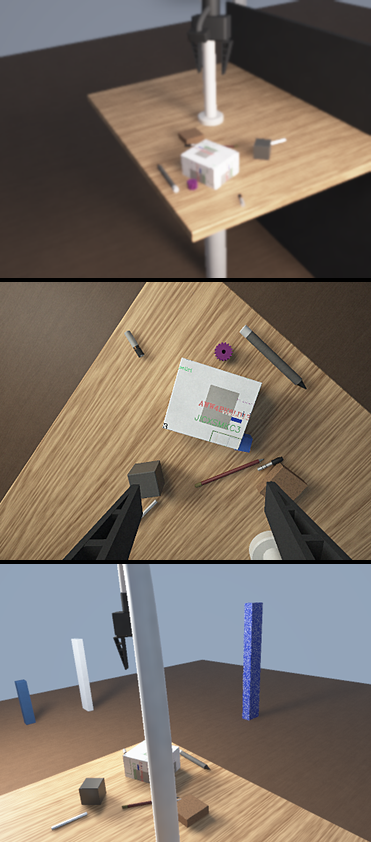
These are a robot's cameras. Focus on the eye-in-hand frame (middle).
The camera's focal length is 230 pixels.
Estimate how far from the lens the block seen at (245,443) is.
39.5 cm
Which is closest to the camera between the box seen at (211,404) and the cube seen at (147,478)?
The box
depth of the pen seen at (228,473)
43.0 cm
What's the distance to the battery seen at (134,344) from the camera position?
38.6 cm
